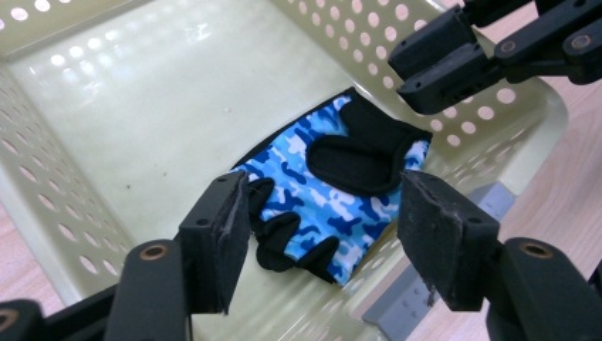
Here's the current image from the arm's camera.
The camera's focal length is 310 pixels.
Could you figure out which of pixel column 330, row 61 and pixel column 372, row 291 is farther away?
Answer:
Pixel column 330, row 61
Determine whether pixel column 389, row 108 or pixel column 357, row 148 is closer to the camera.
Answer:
Pixel column 357, row 148
